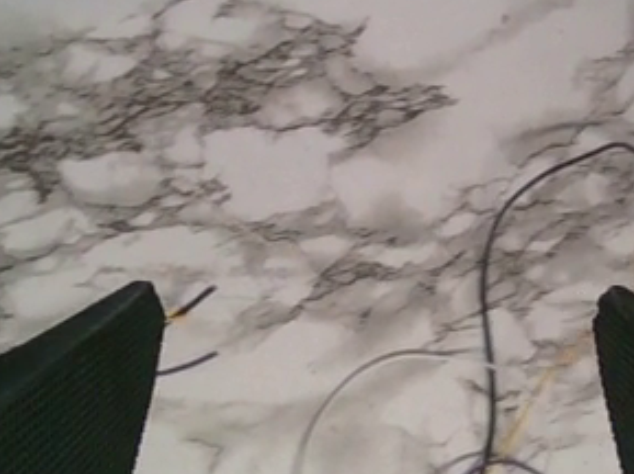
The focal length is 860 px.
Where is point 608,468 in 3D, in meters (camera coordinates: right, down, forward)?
(0.142, 0.113, 0.413)

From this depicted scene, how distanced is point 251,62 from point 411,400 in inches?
6.53

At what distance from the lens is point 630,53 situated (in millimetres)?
451

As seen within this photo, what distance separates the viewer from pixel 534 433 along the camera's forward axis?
1.321ft

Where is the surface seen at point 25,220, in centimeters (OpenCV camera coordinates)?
(-11.2, -0.7, 34.3)

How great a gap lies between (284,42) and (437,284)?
130mm

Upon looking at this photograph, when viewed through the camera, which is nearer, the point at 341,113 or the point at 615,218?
the point at 341,113

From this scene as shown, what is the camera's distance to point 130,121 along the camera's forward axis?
360 mm

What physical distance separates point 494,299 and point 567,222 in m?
0.058

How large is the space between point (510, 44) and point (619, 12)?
7.7cm

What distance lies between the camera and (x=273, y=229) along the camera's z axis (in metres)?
0.374

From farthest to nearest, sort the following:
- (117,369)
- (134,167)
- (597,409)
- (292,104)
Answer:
(597,409)
(292,104)
(134,167)
(117,369)

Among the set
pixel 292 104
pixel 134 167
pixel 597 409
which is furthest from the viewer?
pixel 597 409

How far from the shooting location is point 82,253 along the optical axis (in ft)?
1.143

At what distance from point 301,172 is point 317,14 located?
0.247 feet

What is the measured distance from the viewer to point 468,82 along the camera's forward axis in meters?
0.415

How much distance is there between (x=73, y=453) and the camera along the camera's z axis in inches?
4.44

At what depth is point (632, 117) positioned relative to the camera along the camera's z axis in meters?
0.446

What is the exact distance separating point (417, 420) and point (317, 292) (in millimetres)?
73

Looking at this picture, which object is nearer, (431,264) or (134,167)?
(134,167)

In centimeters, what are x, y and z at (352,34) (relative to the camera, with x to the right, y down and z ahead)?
(1.7, -9.5, 39.8)

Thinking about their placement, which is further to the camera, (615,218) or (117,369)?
(615,218)

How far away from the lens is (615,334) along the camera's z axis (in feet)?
0.443
